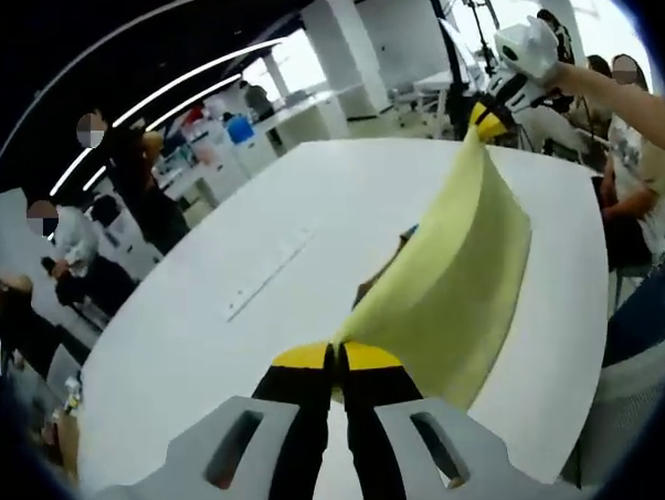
1. Can you tell if pixel (x=218, y=92) is closer to the camera than the white table at (x=303, y=204)? True or false?
false
2. From the camera, how far is pixel (x=397, y=205) in meters?
roughly 0.47 metres
3. I want to know how far pixel (x=363, y=111) is from the camera. I need it in meters.
roughly 3.48 metres
4. Estimate, in the real 3D scene, the distance from pixel (x=456, y=397) to the white table at (x=303, y=204). I need it in meters.
roughly 0.55 metres
5. Relative to pixel (x=322, y=260), how far back does pixel (x=194, y=90) sit in meters?
roughly 3.62 metres
